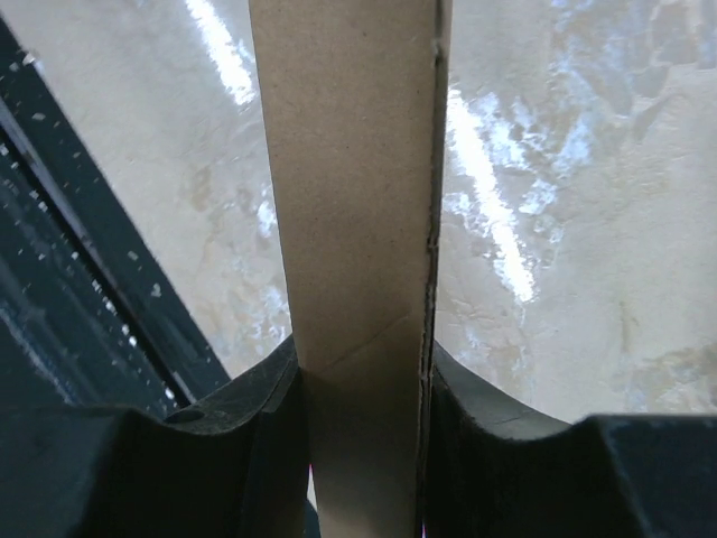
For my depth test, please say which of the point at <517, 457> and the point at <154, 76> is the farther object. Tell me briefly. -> the point at <154, 76>
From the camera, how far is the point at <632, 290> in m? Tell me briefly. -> Somewhere near 0.250 m.
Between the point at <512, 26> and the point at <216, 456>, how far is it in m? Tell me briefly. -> Roughly 0.233 m in a straight line.
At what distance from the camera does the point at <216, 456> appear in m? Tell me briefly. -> Looks like 0.050 m.
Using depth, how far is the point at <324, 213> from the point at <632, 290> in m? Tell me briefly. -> Straight line: 0.230 m.
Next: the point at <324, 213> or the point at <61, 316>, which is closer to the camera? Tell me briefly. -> It looks like the point at <324, 213> is nearer.
